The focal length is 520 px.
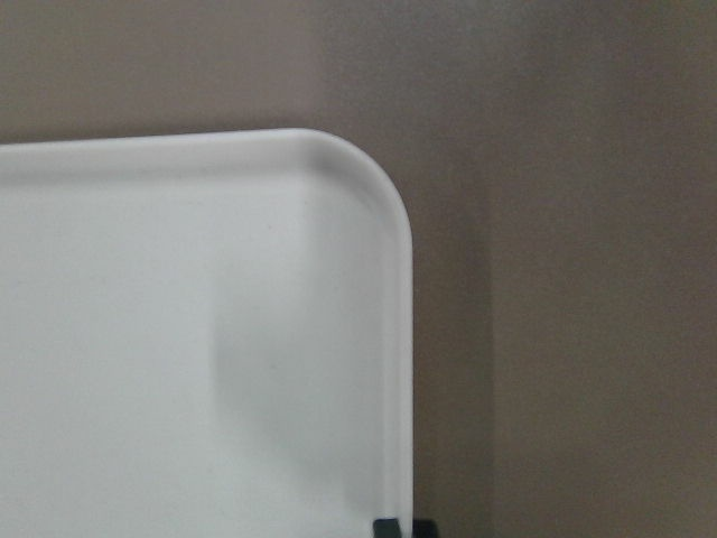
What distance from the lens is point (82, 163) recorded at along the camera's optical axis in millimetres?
176

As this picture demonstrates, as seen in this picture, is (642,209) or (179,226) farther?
(179,226)

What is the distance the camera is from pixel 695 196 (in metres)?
0.148

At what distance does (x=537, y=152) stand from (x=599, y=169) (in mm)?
19

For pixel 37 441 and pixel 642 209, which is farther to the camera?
pixel 37 441

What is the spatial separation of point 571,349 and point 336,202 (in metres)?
0.084

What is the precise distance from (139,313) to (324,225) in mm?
69

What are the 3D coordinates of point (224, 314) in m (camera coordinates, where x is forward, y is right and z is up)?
(0.170, -0.044, -0.015)

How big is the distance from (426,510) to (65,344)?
0.434 ft

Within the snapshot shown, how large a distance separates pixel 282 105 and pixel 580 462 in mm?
144

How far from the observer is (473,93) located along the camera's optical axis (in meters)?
0.158

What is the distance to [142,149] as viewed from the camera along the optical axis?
0.173m

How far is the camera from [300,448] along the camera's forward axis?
16.7 cm

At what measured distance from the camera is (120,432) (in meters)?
0.175

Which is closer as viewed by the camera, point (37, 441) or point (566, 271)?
point (566, 271)

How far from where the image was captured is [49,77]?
18.3 cm

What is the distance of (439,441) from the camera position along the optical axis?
0.162 m

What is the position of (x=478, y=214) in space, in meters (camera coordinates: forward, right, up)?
(0.158, 0.036, 0.016)

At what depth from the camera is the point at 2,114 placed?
18.6 centimetres

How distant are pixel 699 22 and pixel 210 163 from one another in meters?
0.152

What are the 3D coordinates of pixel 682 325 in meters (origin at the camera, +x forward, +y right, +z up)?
(0.149, 0.093, -0.017)
